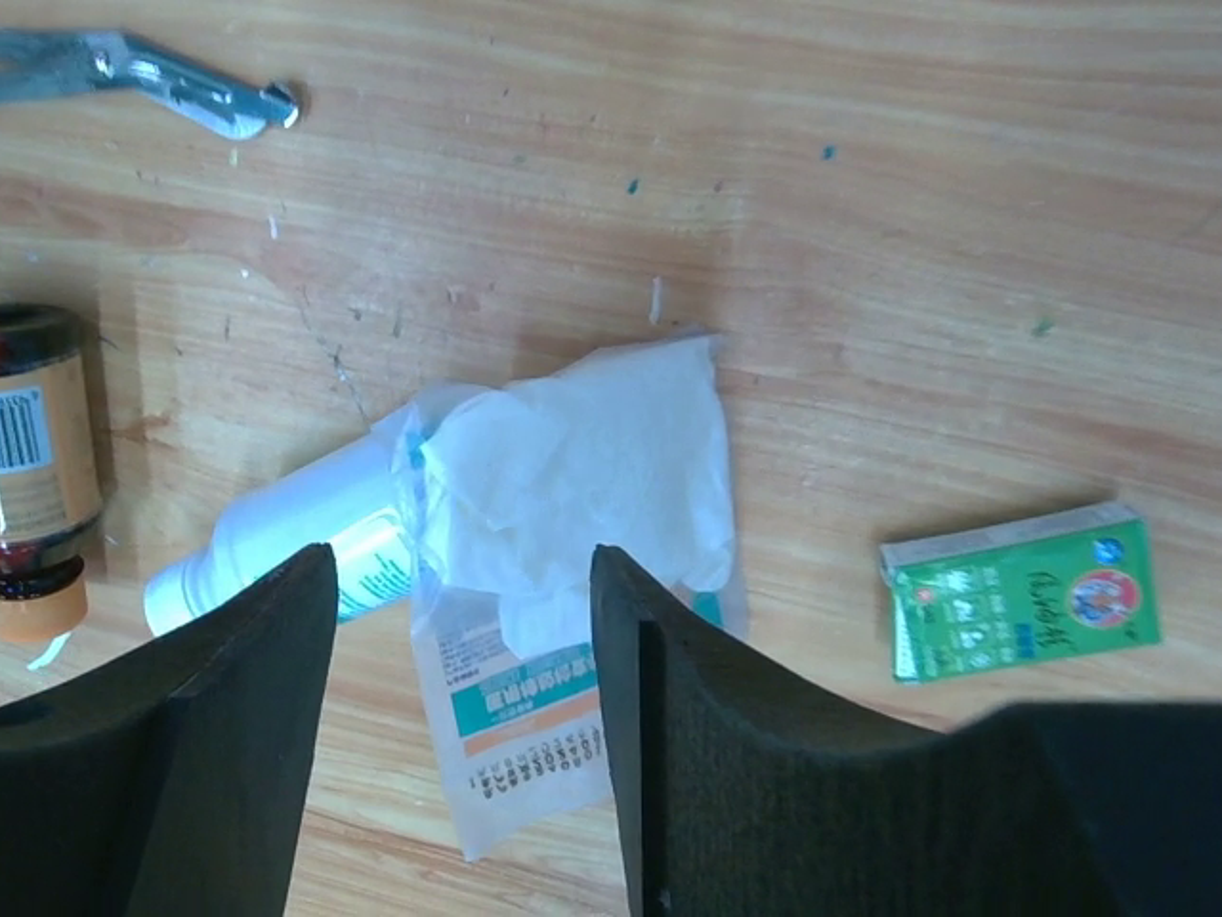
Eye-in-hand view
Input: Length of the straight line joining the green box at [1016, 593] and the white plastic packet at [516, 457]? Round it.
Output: 0.13 m
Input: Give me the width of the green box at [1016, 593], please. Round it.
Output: 0.04 m
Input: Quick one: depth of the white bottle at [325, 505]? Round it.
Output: 0.21 m
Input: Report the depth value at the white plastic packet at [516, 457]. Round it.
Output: 0.19 m
